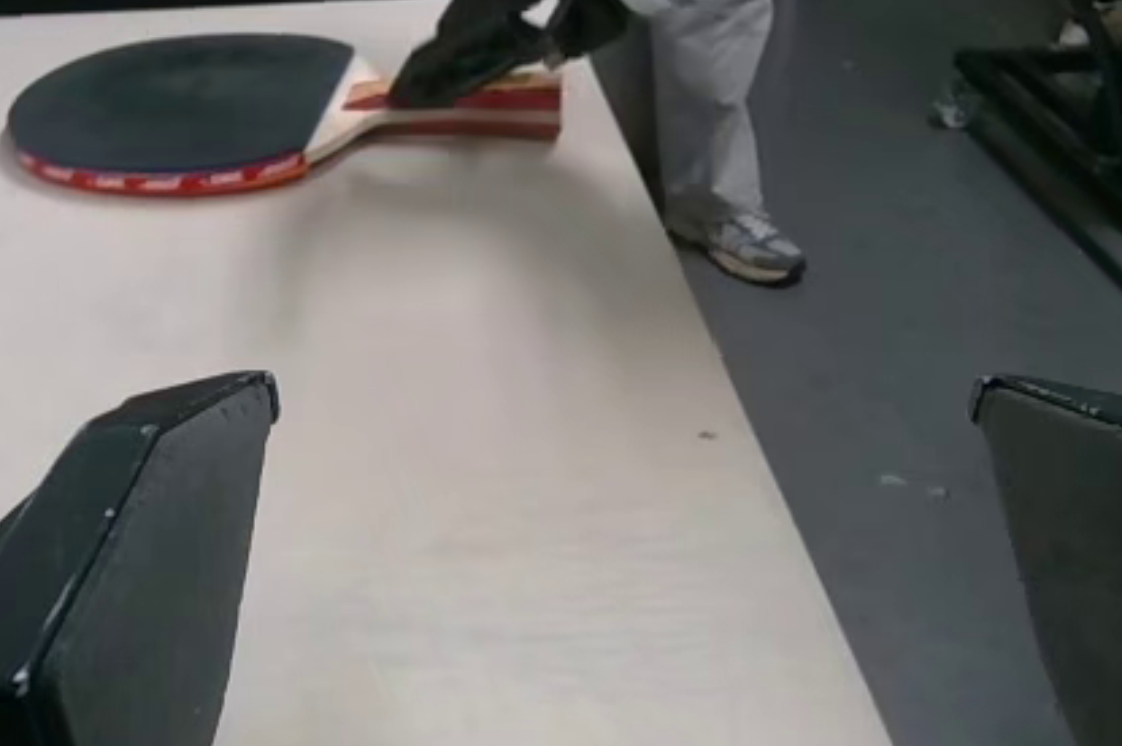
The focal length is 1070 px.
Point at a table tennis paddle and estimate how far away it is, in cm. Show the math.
Location: (220, 112)
Endpoints: (9, 131), (558, 88)
Apparent size = sqrt((558 - 9)^2 + (131 - 88)^2) = 551 px
True size: about 24.2 cm
Depth = focal length * true size / apparent size = 1070 * 24.2 / 551 = 47.0 cm
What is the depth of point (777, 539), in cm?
28.1
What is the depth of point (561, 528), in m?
0.28
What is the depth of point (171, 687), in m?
0.07
